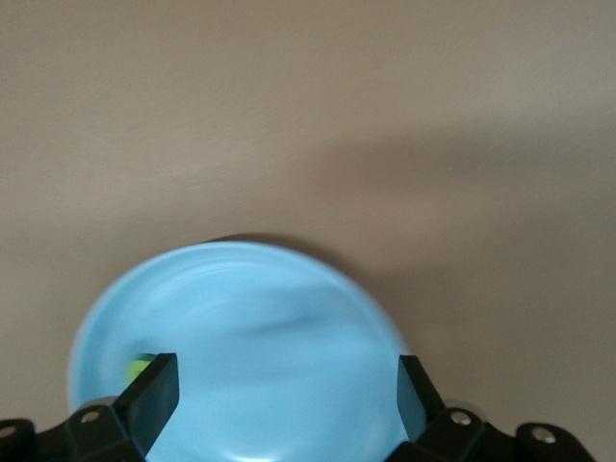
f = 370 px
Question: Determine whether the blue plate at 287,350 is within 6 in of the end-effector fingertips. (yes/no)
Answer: Yes.

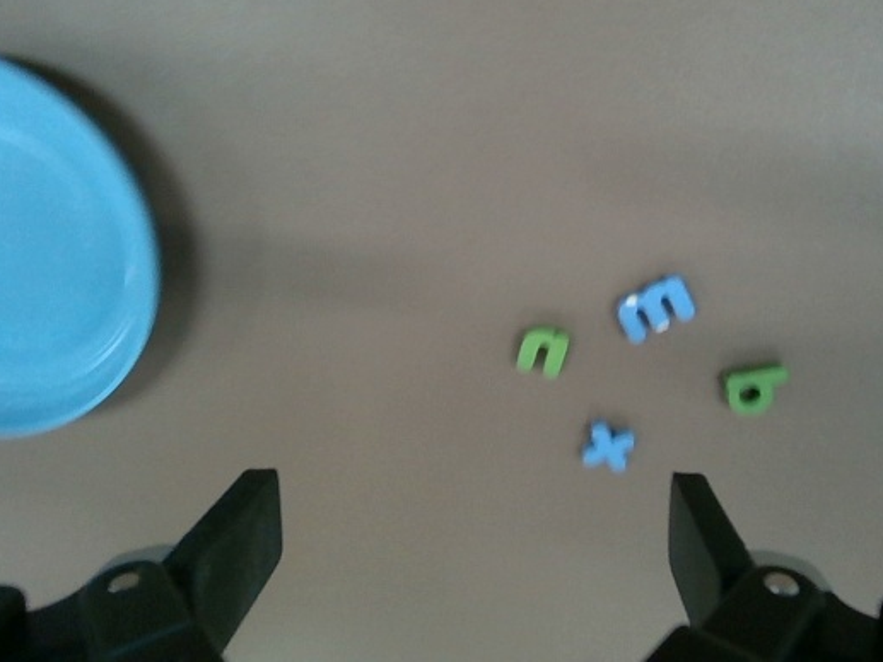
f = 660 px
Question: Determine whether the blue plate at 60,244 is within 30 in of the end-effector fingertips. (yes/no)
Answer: Yes.

